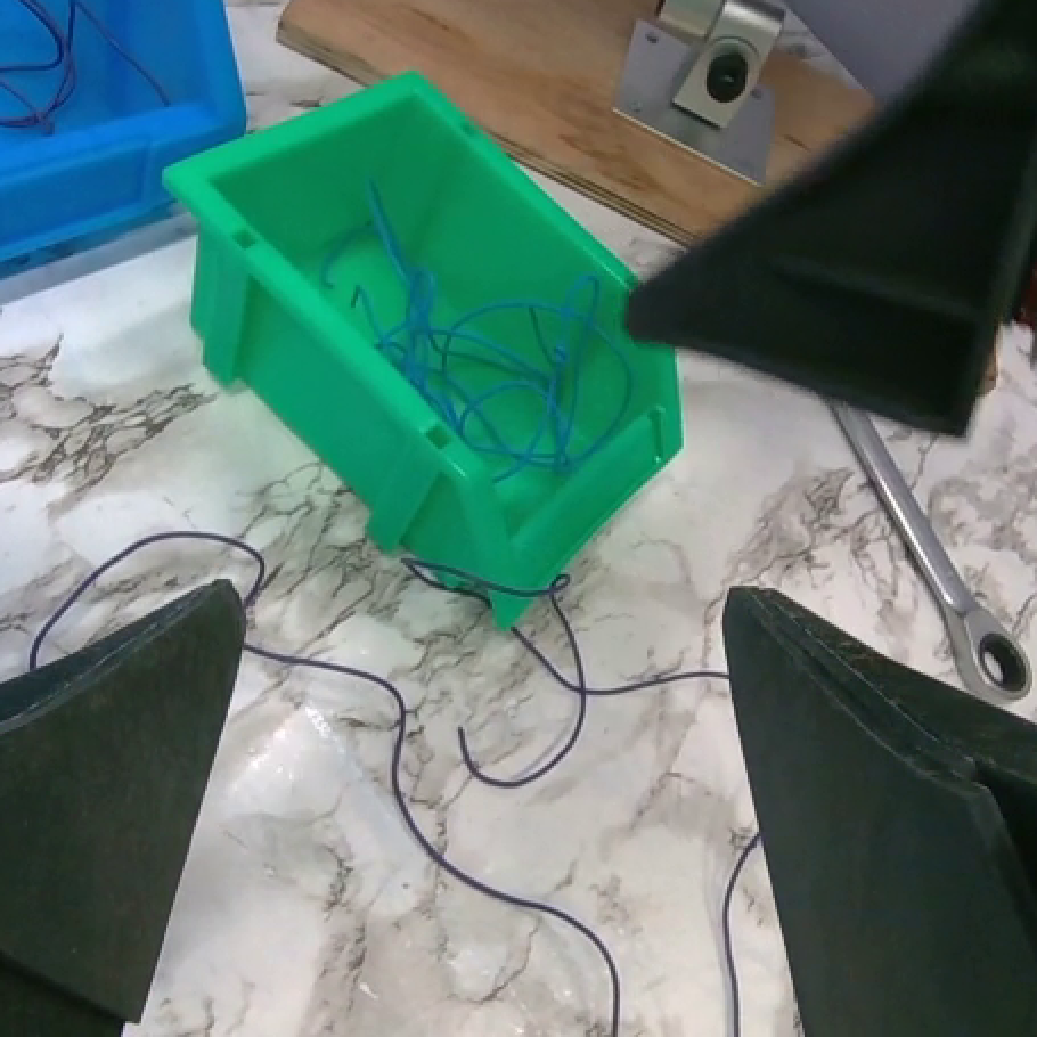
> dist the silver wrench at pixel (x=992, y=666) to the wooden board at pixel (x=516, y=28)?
Close to 424 millimetres.
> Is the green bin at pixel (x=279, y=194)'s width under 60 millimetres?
No
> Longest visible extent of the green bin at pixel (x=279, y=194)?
186 millimetres end to end.
